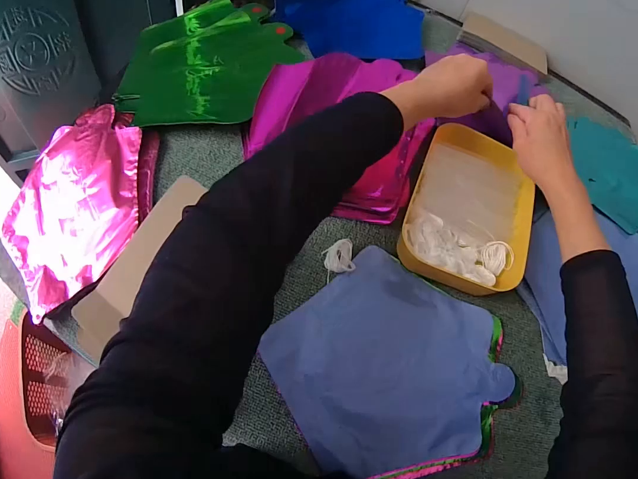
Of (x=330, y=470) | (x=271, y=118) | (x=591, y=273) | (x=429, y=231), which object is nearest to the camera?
(x=591, y=273)

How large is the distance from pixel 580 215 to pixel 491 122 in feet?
0.706

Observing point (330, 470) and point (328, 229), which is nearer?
point (330, 470)

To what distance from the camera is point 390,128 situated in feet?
0.995

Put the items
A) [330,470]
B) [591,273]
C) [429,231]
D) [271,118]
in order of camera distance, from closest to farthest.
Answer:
1. [591,273]
2. [330,470]
3. [429,231]
4. [271,118]

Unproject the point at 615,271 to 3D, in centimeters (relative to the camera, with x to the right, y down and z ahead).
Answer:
(27.2, 3.4, 25.5)

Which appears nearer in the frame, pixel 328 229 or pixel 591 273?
pixel 591 273

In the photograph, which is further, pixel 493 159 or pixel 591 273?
pixel 493 159

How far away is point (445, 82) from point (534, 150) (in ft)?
0.396

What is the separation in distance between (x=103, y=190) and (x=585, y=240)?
522 mm

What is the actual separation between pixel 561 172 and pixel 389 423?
310 millimetres

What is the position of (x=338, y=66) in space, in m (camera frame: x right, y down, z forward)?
(0.016, -0.235, 0.458)

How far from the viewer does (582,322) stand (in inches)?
10.12

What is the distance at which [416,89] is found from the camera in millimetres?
320

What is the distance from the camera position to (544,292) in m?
0.377

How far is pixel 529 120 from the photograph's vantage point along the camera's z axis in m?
0.336

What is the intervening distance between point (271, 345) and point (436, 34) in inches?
22.74

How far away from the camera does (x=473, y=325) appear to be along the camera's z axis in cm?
36.3

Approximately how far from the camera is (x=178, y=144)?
0.426 metres

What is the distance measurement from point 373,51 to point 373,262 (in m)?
0.368

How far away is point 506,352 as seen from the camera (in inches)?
13.98

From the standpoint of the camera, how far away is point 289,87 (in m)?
0.437

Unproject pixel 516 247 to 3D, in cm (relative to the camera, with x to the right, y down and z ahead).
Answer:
(21.7, 1.0, 36.1)
